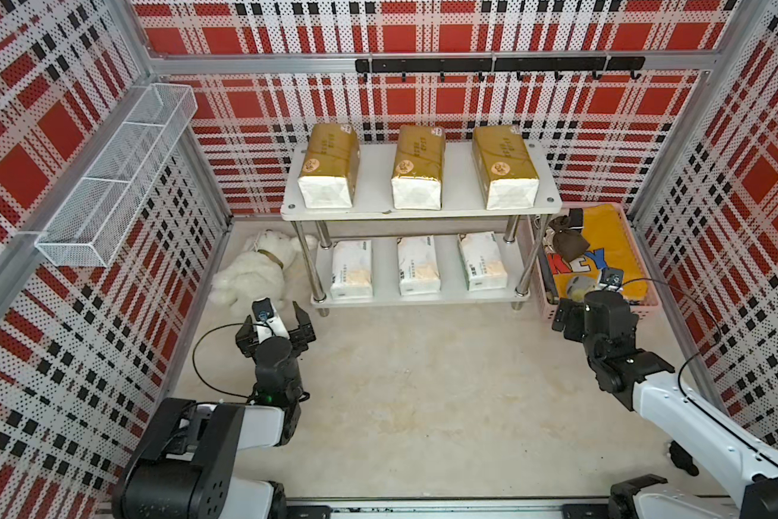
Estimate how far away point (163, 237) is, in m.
0.993
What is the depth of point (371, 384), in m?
0.939
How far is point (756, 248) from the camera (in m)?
0.850
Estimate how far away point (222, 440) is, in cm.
46.6
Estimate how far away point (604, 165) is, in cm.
116.2
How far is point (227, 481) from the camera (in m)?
0.478
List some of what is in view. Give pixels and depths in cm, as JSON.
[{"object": "white wire mesh basket", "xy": [100, 206], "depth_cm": 72.9}, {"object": "brown plush toy in basket", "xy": [569, 243], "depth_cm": 104.4}]
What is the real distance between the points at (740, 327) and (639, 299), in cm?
19.2
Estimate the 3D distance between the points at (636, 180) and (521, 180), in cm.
64.9
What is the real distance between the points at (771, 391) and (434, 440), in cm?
64.3
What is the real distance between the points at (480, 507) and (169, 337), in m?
0.766
